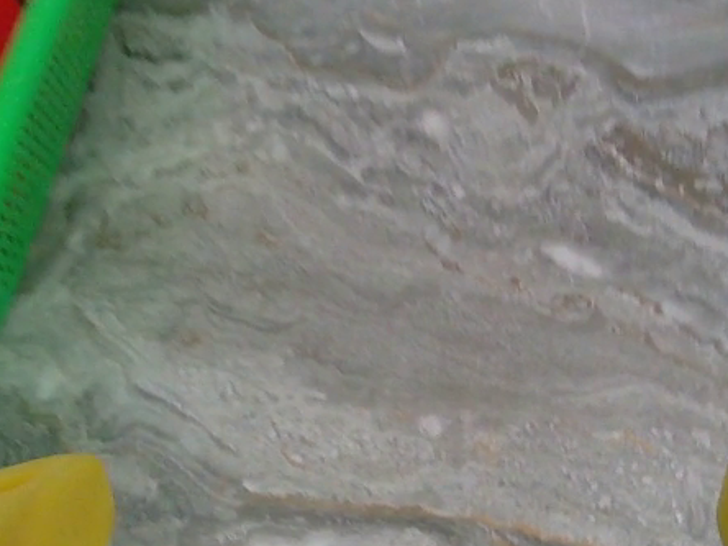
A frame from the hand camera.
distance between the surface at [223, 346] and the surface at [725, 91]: 330 mm
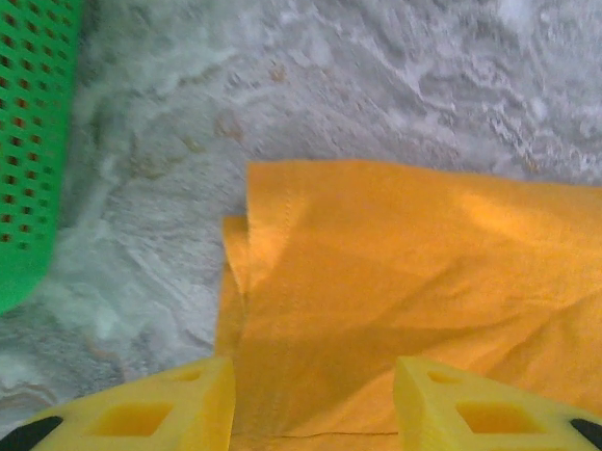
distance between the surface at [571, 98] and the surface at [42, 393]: 281 mm
